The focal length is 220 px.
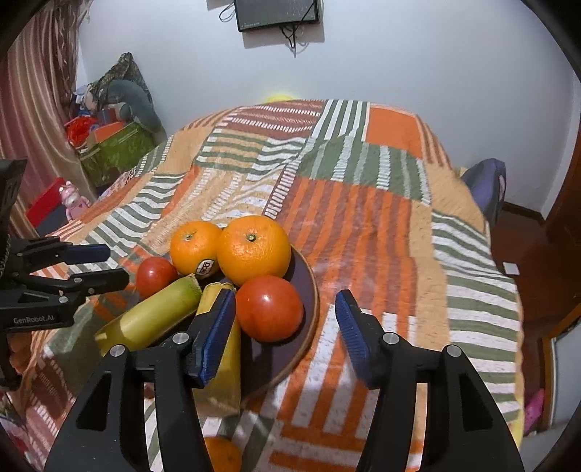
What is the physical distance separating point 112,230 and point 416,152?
0.56m

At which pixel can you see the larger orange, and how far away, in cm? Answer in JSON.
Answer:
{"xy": [255, 248], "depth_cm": 17.7}

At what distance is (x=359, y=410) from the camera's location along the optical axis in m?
0.12

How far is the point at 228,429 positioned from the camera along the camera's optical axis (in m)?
0.12

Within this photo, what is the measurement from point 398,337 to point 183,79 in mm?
1514

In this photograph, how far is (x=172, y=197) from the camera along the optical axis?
347mm

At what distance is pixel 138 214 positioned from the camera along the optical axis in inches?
13.69

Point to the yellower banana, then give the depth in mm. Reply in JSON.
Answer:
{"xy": [230, 371], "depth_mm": 116}

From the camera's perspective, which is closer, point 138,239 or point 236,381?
point 236,381

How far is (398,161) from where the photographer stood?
0.31 m

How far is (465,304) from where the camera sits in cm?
15.6

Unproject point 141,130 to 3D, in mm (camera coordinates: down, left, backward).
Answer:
(-756, 975, -1175)

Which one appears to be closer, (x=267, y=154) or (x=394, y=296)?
(x=394, y=296)

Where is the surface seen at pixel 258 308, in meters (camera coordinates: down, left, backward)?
(0.045, 0.017, -0.147)

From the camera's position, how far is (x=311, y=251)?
0.776 ft

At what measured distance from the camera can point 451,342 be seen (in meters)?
0.13

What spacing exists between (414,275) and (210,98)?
4.493 ft

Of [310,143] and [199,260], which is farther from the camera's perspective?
[310,143]

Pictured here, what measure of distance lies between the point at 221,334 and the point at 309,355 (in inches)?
3.65
